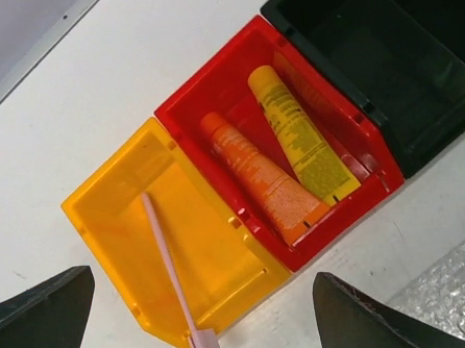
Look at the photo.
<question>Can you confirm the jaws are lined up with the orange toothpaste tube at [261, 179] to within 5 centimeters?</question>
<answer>no</answer>
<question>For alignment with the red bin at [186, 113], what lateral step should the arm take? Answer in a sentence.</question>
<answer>Measured left/right from the fingertips, the red bin at [186, 113] sits 2.4 centimeters left.</answer>
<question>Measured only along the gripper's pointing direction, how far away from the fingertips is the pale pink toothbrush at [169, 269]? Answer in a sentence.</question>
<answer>Along the gripper's pointing direction, the pale pink toothbrush at [169, 269] lies ahead of the fingertips by 13.4 centimeters.</answer>
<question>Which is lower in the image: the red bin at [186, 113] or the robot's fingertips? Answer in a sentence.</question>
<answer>In the image, the robot's fingertips appear lower than the red bin at [186, 113].</answer>
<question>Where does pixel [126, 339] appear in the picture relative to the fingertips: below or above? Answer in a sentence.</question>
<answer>Pixel [126, 339] appears below the fingertips in the picture.</answer>
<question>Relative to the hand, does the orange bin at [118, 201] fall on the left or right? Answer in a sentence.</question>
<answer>Relative to the gripper, the orange bin at [118, 201] is on the left.</answer>
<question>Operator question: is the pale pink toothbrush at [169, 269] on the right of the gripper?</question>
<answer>no</answer>
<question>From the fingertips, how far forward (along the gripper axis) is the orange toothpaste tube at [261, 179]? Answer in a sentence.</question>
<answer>The approach depth from the fingertips to the orange toothpaste tube at [261, 179] is about 18.0 centimeters.</answer>
